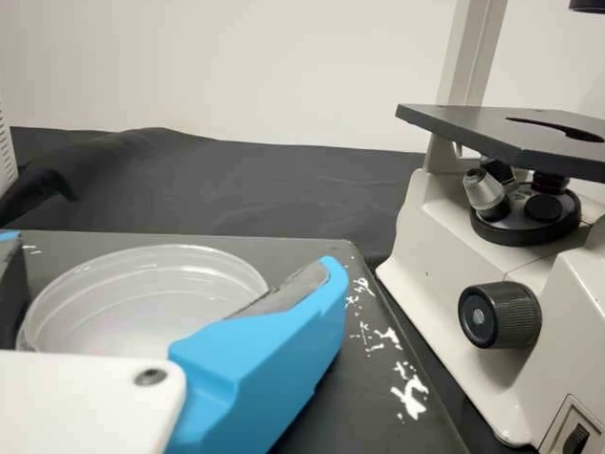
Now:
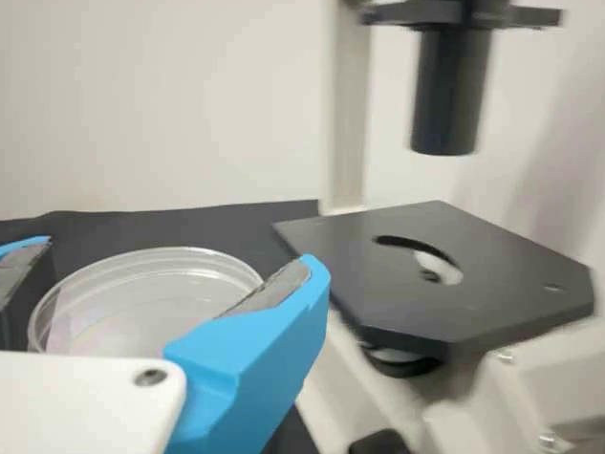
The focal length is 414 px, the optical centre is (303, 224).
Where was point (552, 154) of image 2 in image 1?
out of view
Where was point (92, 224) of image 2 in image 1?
[183, 141]
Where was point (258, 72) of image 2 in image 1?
[358, 8]
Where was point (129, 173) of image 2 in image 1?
[220, 99]
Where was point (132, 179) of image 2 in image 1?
[222, 105]
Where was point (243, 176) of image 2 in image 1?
[326, 116]
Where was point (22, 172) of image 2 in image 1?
[126, 86]
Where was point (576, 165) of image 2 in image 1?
out of view
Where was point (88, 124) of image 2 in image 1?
[190, 46]
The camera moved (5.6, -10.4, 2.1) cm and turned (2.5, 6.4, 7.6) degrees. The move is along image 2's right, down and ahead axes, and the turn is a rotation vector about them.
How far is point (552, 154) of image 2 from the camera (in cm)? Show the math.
In image 1: out of view, so can't triangulate
Estimated depth ~ 41.3 cm
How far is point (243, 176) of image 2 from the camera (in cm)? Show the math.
In image 1: (326, 116)
Lens distortion: small
Without the rotation = (326, 116) rotated by (-2.5, -6.4, -7.6) degrees = (267, 136)
Shift in y = 136 - 176 = -40 px
Pixels from centre = 136 - 224 = -88 px
Depth = (focal length * move down - pixels from centre * move ahead) / shift = (414 * (-10.4) - (-88) * 2.1) / (-40) = (-4305.6 - (-184.8)) / (-40) = -4120.8 / (-40) = 103.0 cm
